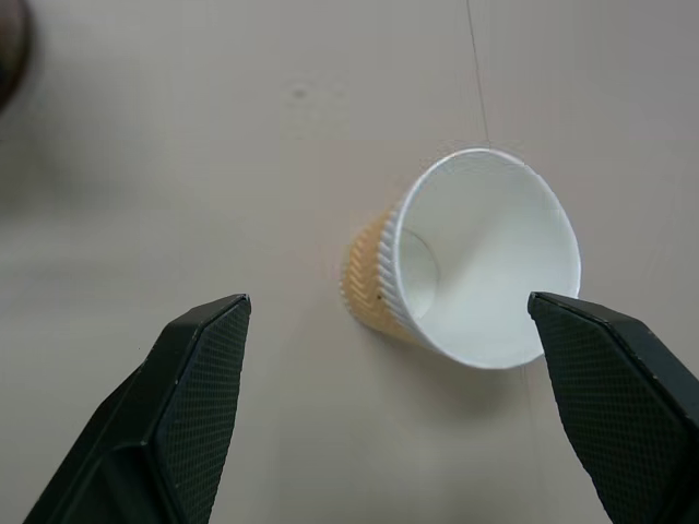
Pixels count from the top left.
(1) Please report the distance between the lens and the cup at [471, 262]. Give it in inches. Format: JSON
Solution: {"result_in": 8.2}
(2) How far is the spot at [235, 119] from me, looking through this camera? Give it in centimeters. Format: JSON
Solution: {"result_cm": 21.4}
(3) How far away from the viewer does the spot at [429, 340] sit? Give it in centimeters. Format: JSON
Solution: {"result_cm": 14.7}
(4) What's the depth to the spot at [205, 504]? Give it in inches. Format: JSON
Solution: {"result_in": 2.8}
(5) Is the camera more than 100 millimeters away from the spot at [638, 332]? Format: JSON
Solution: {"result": false}
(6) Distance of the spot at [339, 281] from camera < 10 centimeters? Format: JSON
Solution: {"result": false}
